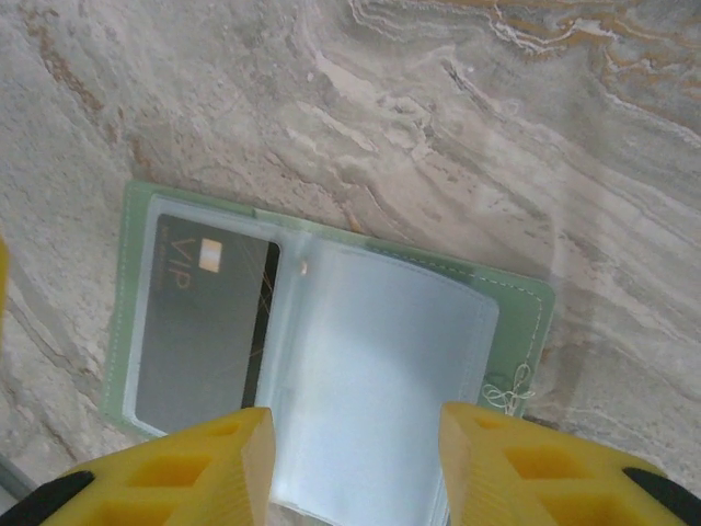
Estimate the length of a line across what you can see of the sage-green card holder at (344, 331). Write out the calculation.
True size ≈ 10.0 cm
Opposite edges: (275, 500), (344, 232)
Size in the image = sqrt((344 - 275)^2 + (500 - 232)^2) = 277 px
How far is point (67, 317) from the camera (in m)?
0.199
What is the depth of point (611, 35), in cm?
11.3
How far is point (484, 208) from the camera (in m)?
0.128
